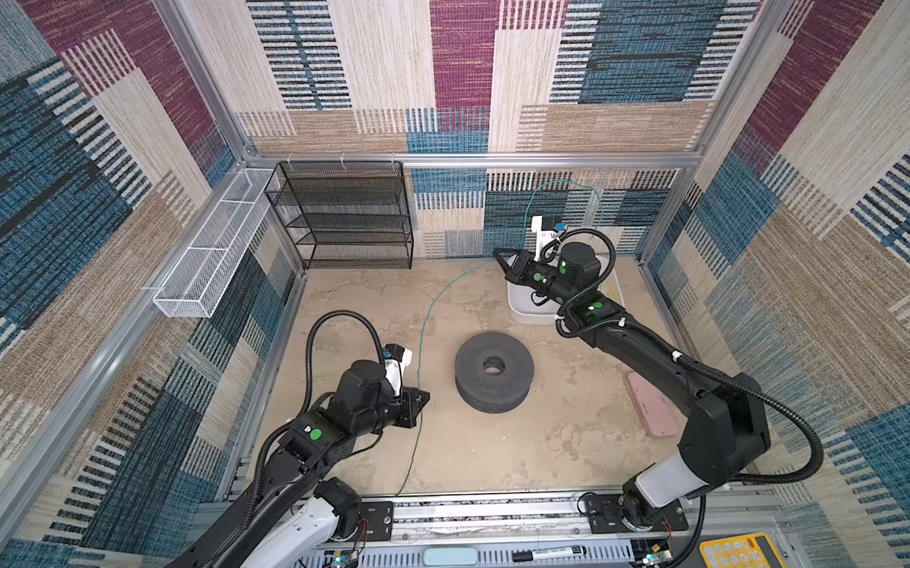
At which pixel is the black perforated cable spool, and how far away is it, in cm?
(505, 391), 86.1 cm
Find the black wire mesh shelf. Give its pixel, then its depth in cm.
(335, 215), 112.7 cm
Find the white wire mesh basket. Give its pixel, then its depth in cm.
(187, 291), 70.2 cm
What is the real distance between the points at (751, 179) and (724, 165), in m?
0.105
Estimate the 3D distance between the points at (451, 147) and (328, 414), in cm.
73.7
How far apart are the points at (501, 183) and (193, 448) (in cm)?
99.8
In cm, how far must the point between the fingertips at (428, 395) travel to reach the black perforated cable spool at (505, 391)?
21.9
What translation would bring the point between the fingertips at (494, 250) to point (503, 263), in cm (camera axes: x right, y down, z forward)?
1.6, 3.1, -2.6
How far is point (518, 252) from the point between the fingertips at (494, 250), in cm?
7.0
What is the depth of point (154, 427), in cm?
66.4
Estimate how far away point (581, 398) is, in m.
0.923
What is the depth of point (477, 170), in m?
1.030
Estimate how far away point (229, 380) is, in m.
0.874
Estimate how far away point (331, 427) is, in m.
0.521
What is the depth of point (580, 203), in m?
1.136
